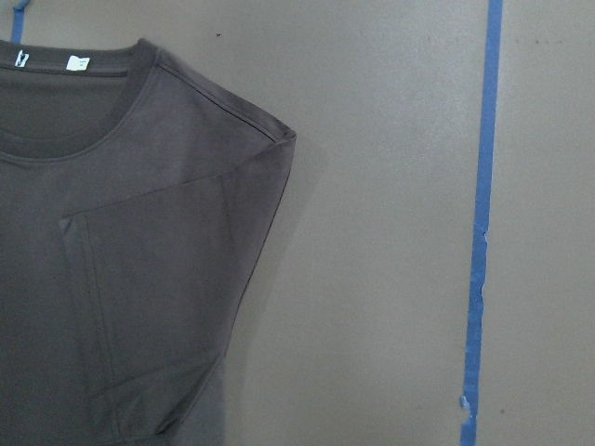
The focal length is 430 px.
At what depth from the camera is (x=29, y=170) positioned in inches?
14.07

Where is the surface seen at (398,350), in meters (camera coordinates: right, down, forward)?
(0.070, 0.091, 0.302)

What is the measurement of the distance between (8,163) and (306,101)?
25.5 centimetres

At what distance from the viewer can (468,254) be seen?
1.002 feet

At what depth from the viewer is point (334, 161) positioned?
0.327 m

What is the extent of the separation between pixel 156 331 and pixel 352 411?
0.509ft

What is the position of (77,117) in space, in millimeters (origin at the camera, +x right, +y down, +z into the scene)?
(-185, -87, 359)

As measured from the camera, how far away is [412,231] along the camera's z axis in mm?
312

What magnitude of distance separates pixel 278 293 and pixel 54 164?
21.5cm

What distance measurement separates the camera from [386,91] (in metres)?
0.329

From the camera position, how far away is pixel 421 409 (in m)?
0.295

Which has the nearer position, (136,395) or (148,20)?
(136,395)

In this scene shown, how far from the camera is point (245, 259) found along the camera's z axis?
322mm

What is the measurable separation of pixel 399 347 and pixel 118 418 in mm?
213

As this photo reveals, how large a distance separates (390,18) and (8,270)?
1.202 feet

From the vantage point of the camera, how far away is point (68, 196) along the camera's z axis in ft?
1.147

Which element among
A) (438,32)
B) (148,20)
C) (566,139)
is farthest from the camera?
(148,20)

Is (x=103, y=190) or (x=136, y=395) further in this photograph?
(x=103, y=190)

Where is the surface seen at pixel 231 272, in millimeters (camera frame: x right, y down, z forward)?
(-50, 38, 323)

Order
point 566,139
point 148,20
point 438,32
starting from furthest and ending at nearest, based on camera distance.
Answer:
point 148,20
point 438,32
point 566,139

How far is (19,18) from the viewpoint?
37.9 centimetres

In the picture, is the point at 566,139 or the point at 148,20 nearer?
the point at 566,139

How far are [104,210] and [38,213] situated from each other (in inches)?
2.29
